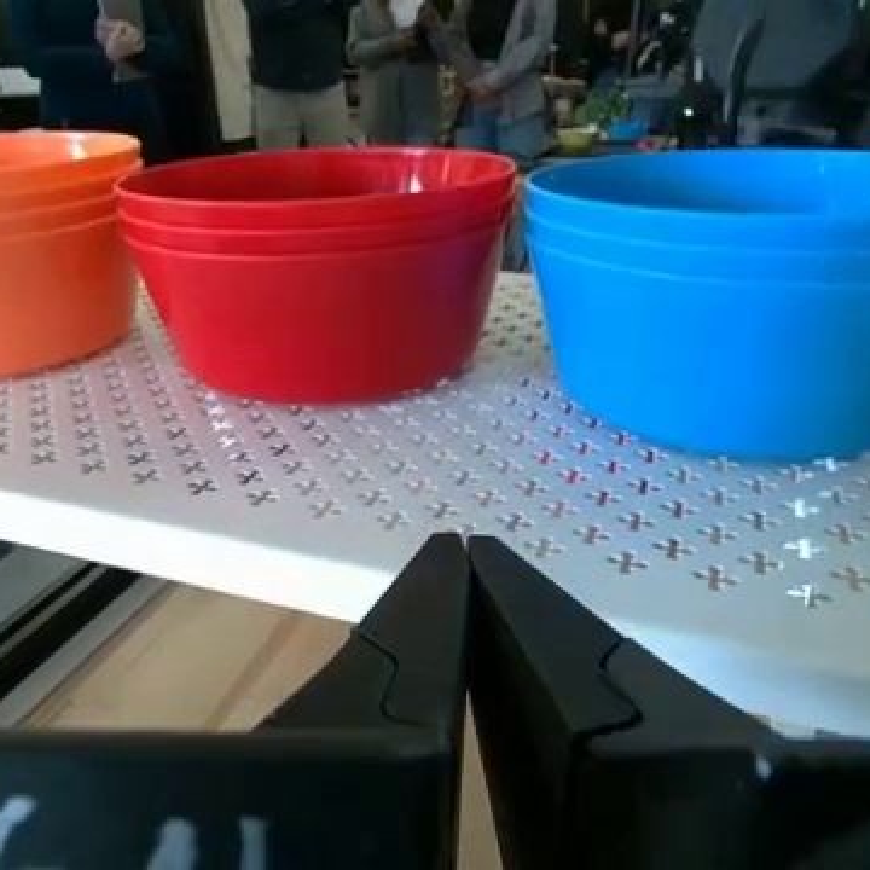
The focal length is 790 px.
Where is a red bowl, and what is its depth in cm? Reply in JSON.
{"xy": [346, 325], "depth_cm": 21.7}
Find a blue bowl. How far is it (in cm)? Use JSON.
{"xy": [745, 370], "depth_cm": 17.4}
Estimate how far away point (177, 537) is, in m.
0.174
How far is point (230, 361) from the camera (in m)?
0.222
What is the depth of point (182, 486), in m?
0.190
